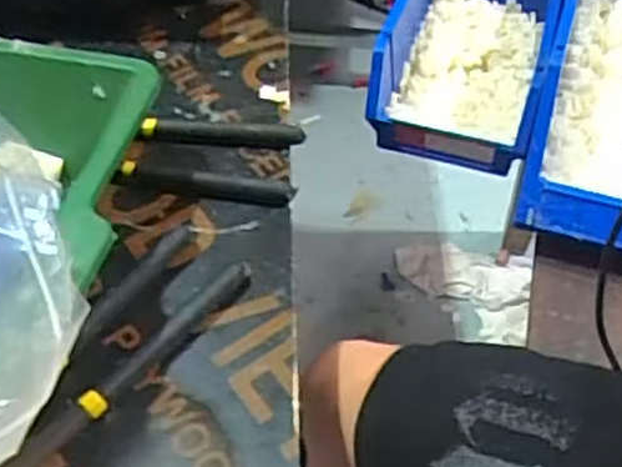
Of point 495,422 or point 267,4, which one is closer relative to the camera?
point 495,422

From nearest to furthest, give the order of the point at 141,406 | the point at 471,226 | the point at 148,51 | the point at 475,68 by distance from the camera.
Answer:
the point at 141,406 < the point at 148,51 < the point at 475,68 < the point at 471,226

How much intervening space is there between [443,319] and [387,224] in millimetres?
207

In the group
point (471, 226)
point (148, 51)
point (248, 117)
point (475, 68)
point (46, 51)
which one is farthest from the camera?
point (471, 226)

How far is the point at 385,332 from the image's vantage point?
4.635 feet

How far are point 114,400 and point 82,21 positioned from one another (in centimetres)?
34.5

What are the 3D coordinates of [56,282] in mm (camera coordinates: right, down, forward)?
(-104, 20, 379)

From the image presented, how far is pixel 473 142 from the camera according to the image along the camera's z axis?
739 mm

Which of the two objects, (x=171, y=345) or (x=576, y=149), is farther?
(x=576, y=149)

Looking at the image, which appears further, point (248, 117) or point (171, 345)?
point (248, 117)

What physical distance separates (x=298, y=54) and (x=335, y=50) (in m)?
0.07

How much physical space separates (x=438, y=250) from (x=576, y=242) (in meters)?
0.72

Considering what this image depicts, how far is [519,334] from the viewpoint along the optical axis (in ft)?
4.40

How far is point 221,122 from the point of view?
2.177 feet

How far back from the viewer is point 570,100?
0.78 meters

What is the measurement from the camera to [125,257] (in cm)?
58.4

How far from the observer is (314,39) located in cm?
156.3

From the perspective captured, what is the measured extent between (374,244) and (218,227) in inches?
34.33

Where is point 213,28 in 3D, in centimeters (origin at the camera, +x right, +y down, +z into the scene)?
(-8.2, -17.4, 73.6)

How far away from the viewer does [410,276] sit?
1.41 m

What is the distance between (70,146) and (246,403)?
222 millimetres

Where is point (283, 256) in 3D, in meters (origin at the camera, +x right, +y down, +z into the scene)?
(-0.018, 0.015, 0.592)

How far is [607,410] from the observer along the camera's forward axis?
1.723ft
